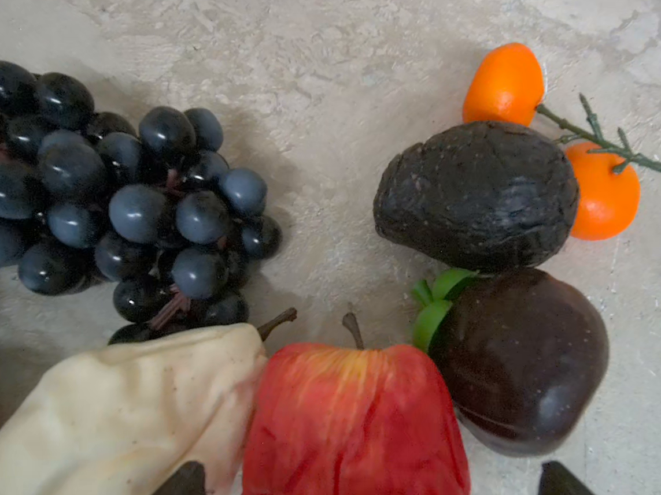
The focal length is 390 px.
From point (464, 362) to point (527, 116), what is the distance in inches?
4.47

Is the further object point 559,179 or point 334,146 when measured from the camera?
point 334,146

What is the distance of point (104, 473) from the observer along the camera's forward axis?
0.330 feet

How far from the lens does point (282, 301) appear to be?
0.570ft

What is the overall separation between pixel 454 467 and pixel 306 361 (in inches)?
1.95

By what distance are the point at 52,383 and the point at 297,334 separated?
0.274 feet

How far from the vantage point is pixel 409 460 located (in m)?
0.094

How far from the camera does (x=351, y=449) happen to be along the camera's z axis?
9.0 centimetres

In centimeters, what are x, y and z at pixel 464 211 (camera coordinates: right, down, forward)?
(4.8, -1.2, 13.5)

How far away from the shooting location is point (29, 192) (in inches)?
5.38

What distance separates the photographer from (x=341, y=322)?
0.170 meters

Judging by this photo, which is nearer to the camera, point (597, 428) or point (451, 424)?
point (451, 424)

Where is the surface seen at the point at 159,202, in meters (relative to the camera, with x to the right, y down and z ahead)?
(-0.056, -0.014, 0.137)

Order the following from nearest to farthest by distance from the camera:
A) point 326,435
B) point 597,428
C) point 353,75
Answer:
1. point 326,435
2. point 597,428
3. point 353,75

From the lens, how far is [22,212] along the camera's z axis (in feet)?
0.451

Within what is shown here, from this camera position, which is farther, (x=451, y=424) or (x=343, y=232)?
(x=343, y=232)

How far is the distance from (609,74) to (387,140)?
0.141m

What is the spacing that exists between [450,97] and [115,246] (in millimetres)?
172

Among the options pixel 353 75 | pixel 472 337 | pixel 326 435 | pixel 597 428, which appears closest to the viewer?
pixel 326 435

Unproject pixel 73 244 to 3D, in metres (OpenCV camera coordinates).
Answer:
(-0.087, -0.001, 0.144)

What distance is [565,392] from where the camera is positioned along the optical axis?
0.355 feet

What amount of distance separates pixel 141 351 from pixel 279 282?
6.6 centimetres

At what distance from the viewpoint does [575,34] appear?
0.225 meters
